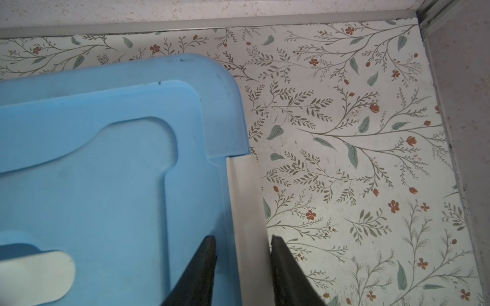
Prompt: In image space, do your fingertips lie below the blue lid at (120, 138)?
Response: yes

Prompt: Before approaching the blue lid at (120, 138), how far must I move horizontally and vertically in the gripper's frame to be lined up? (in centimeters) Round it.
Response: left 8 centimeters, up 4 centimeters

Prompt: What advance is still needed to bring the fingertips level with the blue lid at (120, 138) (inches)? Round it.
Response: 2 inches

